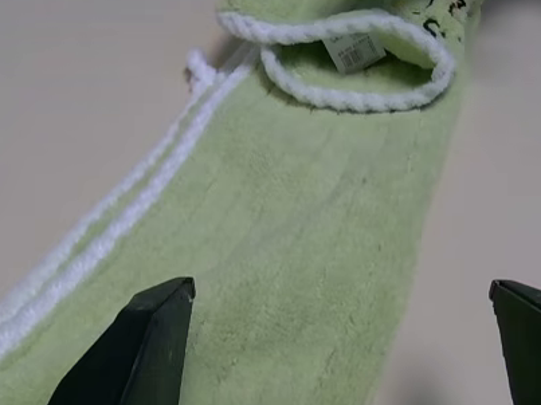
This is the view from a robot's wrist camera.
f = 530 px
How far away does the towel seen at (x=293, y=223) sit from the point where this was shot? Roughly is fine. about 0.19m
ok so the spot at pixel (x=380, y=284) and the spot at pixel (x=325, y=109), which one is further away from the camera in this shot the spot at pixel (x=325, y=109)
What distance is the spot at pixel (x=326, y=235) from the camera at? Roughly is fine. about 0.19m
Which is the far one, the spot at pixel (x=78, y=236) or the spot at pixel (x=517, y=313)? the spot at pixel (x=78, y=236)
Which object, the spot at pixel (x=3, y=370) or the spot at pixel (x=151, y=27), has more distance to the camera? the spot at pixel (x=151, y=27)
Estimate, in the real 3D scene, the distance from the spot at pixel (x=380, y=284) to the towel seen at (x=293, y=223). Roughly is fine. about 0.04m
